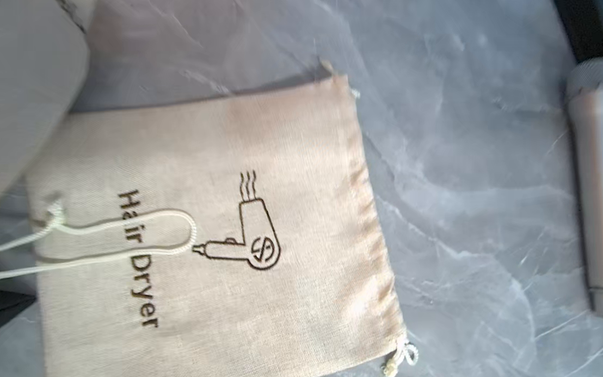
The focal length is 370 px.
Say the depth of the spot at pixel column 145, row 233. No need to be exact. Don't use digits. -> two hundred sixty-two millimetres
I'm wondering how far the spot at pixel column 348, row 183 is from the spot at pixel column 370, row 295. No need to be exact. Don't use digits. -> eighty-five millimetres
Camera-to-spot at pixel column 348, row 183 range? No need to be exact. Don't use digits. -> two hundred ninety-seven millimetres
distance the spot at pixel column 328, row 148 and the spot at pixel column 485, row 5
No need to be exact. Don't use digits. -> two hundred fifty-two millimetres
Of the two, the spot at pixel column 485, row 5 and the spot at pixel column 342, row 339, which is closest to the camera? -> the spot at pixel column 342, row 339
